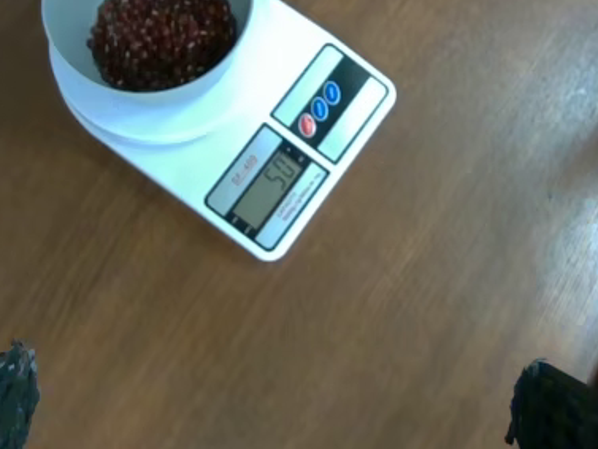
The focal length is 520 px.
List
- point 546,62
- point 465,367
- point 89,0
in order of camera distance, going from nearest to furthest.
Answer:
point 89,0, point 465,367, point 546,62

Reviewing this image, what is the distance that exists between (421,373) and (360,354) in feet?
0.135

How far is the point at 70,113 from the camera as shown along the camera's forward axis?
0.360m

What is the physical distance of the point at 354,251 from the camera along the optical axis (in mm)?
354

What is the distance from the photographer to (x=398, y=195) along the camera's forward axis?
14.25 inches

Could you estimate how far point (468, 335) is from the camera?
1.145 ft

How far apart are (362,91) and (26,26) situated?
0.831 feet

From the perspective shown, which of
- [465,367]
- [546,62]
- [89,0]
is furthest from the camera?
[546,62]

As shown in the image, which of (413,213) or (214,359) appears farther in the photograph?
(413,213)

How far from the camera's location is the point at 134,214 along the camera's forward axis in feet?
1.149

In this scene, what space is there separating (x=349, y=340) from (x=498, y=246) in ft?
0.400

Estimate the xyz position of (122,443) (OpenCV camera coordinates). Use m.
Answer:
(-0.112, 0.138, 0.326)

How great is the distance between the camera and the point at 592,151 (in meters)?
0.375

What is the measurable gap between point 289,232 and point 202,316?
8.0cm

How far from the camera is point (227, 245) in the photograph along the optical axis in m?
0.350

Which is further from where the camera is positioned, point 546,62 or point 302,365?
point 546,62

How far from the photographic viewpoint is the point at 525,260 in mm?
359

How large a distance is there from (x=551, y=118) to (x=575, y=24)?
0.264 feet

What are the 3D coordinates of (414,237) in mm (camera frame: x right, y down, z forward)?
(79, 8, 358)

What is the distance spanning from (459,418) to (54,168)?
320 mm

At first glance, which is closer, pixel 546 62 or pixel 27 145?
pixel 27 145

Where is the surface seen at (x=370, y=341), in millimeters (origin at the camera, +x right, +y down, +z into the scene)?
(47, 77, 345)

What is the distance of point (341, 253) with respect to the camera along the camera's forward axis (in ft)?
1.159
